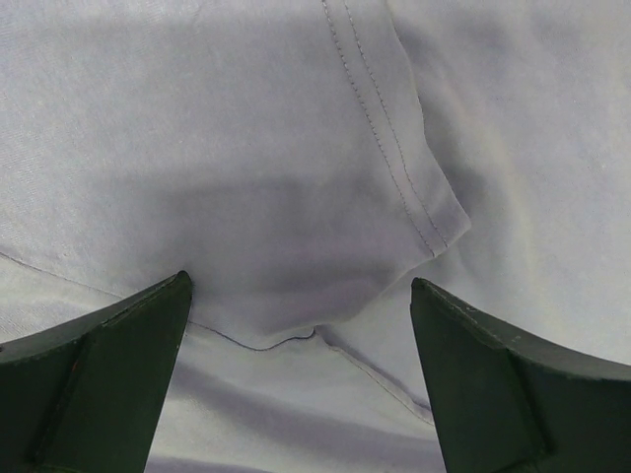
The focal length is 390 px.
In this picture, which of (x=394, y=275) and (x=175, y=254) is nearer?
(x=175, y=254)

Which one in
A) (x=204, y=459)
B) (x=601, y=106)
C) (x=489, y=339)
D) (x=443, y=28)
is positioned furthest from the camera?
(x=204, y=459)

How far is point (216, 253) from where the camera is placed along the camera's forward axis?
151mm

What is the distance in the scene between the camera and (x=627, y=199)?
180mm

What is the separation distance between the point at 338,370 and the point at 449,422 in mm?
79

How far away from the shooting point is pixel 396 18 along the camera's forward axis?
0.441 ft

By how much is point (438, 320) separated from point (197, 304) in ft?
0.31

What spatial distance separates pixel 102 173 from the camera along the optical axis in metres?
0.13

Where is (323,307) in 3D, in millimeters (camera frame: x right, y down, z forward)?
(4, 30, 169)

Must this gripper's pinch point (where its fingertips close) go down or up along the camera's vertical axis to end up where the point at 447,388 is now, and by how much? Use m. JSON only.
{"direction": "down", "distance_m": 0.024}

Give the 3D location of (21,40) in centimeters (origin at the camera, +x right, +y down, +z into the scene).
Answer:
(-8.9, -6.0, 11.6)

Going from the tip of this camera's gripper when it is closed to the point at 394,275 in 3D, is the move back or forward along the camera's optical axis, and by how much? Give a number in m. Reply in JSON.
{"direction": "forward", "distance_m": 0.021}

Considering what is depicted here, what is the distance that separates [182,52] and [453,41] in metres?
0.10

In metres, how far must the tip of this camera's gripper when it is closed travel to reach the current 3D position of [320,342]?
0.04

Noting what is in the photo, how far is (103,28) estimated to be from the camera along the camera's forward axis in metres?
0.12

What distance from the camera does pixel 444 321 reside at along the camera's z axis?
0.11m

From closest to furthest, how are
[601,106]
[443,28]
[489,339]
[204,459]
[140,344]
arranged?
[489,339] < [140,344] < [443,28] < [601,106] < [204,459]

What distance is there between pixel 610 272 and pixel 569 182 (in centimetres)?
6.0

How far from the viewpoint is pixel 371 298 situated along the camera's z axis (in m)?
0.17

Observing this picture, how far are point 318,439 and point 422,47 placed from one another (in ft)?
0.59

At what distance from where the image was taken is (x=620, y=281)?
0.20 metres

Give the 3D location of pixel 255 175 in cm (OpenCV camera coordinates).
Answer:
(-2.2, -2.4, 14.4)

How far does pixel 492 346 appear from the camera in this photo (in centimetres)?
8.2

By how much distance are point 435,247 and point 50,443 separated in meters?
0.15

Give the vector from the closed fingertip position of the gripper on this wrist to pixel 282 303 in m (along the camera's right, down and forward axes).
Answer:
(-0.007, 0.009, 0.014)

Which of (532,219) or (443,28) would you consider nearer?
(443,28)

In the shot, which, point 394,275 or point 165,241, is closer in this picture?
point 165,241
